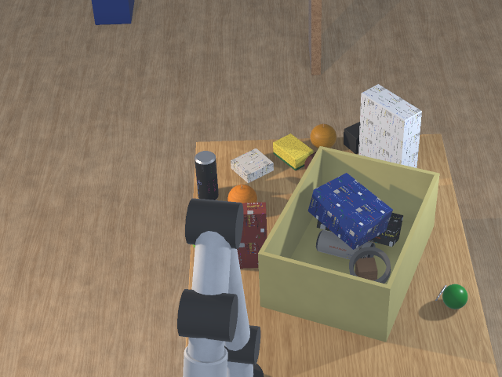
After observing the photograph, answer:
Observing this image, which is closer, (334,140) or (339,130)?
(334,140)

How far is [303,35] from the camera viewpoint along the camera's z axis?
178.53 inches

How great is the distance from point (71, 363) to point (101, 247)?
20.16 inches

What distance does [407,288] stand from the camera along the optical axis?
239.1cm

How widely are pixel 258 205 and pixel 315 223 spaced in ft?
0.82

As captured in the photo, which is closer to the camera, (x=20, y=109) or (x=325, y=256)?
(x=325, y=256)

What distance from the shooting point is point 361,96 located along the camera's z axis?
2.64 metres

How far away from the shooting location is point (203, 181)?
260.3 centimetres

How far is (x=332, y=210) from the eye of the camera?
239.7 cm

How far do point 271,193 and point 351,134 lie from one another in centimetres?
28.0

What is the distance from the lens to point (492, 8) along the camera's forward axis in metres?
4.65

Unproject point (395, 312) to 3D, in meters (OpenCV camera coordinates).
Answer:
(0.323, 0.276, 2.310)

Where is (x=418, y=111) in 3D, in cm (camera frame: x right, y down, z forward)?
(41.6, -19.0, 257.1)

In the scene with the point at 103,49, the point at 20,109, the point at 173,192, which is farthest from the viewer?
the point at 103,49

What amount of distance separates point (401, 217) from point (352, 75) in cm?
189.0

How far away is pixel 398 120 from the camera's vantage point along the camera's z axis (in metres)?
2.57

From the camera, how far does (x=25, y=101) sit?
4.24 metres
